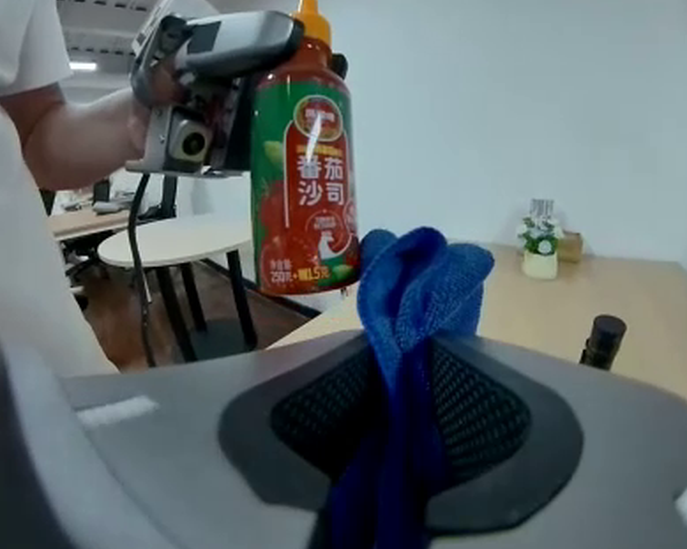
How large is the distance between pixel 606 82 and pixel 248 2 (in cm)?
237.1

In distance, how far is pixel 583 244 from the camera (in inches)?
28.75

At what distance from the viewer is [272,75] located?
0.108 m

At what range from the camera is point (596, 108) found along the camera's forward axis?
0.517 meters

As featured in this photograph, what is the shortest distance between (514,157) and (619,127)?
40.1 centimetres

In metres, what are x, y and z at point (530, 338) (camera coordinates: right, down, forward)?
(0.361, 0.148, 0.464)

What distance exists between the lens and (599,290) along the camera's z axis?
1.745 feet

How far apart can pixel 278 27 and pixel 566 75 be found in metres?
1.046

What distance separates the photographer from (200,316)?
1929mm

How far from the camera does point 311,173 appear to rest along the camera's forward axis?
110 millimetres

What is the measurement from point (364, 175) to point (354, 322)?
0.849 m

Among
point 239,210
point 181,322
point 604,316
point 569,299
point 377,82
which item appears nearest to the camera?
point 604,316

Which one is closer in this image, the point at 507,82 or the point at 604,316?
the point at 604,316

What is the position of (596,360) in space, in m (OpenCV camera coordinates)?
(0.235, 0.104, 0.195)

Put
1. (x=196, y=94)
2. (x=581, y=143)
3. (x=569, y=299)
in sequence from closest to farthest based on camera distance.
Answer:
1. (x=196, y=94)
2. (x=569, y=299)
3. (x=581, y=143)

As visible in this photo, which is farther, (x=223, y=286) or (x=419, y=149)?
(x=223, y=286)

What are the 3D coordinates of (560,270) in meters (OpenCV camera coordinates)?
(0.663, 0.027, 0.671)

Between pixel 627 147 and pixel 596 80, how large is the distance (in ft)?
0.873

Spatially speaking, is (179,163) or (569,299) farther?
(569,299)

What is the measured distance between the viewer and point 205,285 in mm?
2720

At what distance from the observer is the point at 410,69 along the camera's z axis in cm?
88.1

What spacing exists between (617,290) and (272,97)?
0.873 meters

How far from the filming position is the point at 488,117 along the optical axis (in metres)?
0.773
